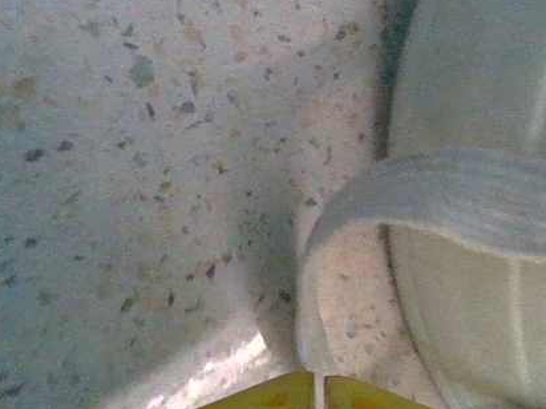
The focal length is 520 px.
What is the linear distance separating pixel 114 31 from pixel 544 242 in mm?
82

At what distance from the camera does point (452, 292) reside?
113 mm

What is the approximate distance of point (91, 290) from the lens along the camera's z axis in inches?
3.69

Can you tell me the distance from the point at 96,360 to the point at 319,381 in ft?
0.16

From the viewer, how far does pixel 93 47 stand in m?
0.09

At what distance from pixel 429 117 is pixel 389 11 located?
2.8 centimetres

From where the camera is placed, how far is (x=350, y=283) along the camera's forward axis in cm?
12.1

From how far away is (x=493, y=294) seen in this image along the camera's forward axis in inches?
4.11

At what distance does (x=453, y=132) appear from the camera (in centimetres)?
9.9

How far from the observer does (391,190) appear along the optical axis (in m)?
0.09

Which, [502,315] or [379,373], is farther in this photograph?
[379,373]

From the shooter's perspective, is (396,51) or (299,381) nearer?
(299,381)

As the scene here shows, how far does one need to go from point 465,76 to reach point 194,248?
0.203ft

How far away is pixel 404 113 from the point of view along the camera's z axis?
0.11 m

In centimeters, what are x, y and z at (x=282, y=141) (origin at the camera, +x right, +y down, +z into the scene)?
(0.2, -1.3, 10.7)

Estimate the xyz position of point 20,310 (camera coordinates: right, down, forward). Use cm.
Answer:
(-4.2, 1.8, 8.9)
